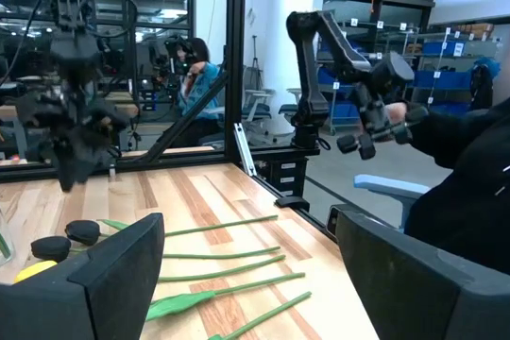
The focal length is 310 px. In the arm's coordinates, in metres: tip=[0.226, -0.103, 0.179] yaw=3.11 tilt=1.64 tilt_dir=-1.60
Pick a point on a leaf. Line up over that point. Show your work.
Leaf: pixel (172, 305)
Going straight down, the gripper lands: below the image
Gap right in the image ≈ -0.065 m
Gap up in the image ≈ 0.188 m
Image right, in the arm's axes = (cos(yaw), sin(yaw)) = (cos(3.11), sin(3.11)) = (-1.000, 0.032)
Image up, in the arm's axes = (-sin(yaw), cos(yaw)) = (-0.032, -1.000)
Move = gap right · image right + gap up · image up = -0.065 · (-1.000, 0.032) + 0.188 · (-0.032, -1.000) = (0.059, -0.190) m
Goal = tip + move = (0.226, -0.103) + (0.059, -0.190) = (0.285, -0.293) m
Distance to move = √(0.059² + (-0.190)²) = 0.199 m
Lined up already (within 0.02 m)? 0.199 ≥ 0.02, so no
